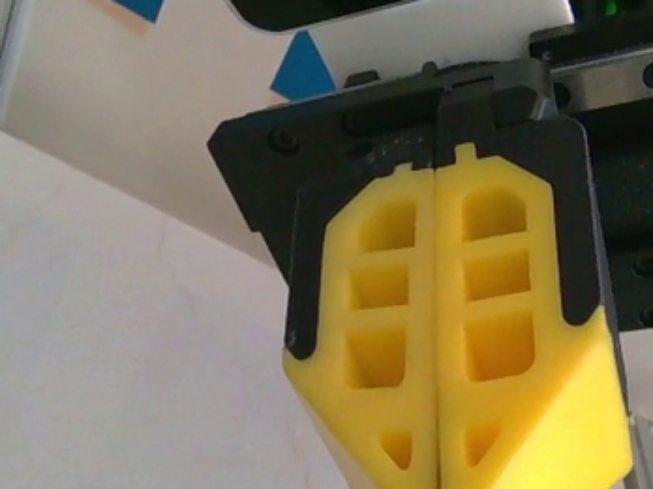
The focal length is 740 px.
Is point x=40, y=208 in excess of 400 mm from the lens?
Yes

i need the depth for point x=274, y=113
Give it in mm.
~156 mm

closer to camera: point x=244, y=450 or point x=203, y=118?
Point x=244, y=450

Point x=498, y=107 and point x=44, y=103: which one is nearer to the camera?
Point x=498, y=107

